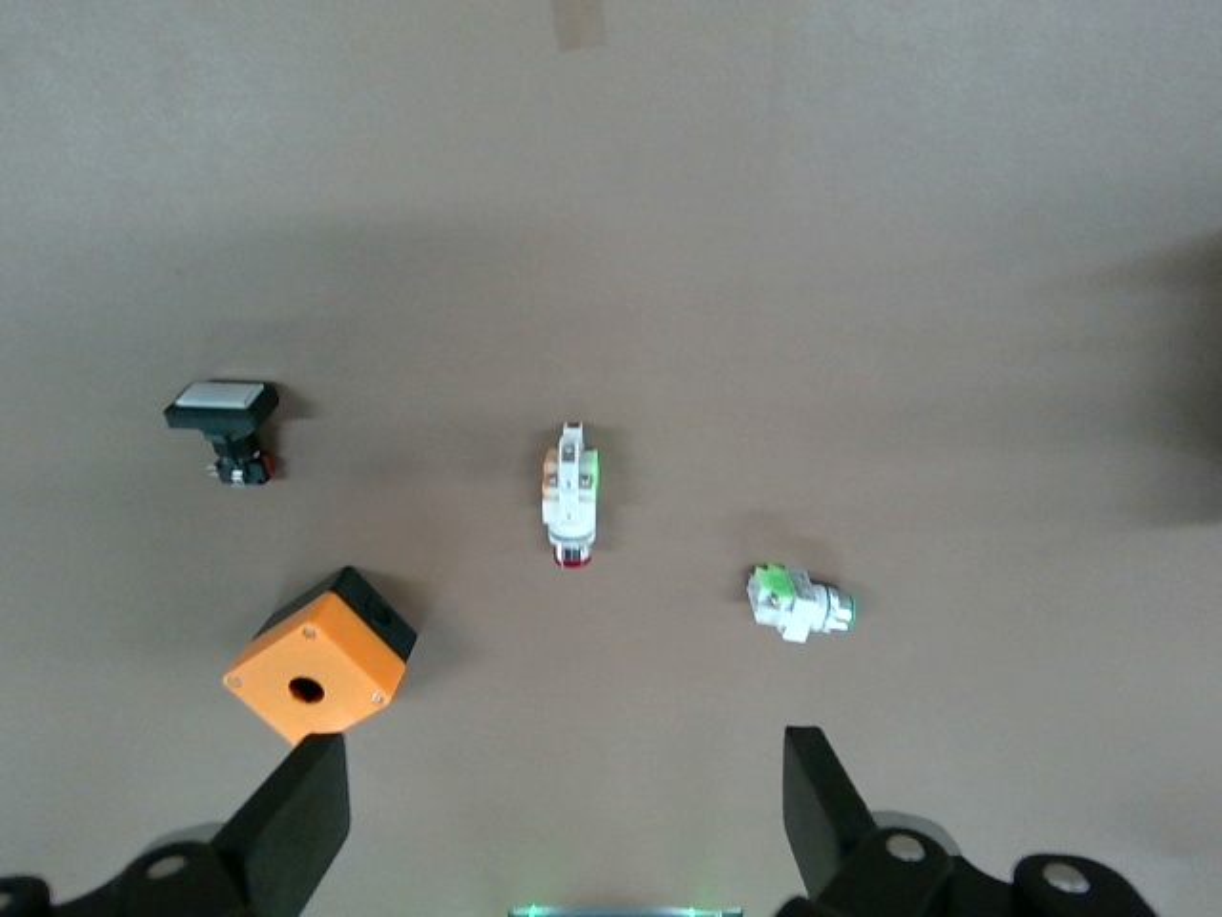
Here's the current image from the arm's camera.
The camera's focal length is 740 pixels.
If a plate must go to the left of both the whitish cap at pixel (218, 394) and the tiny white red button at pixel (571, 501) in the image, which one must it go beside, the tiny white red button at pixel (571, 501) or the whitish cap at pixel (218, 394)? the whitish cap
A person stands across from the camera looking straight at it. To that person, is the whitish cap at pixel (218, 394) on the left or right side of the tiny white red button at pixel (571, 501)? right
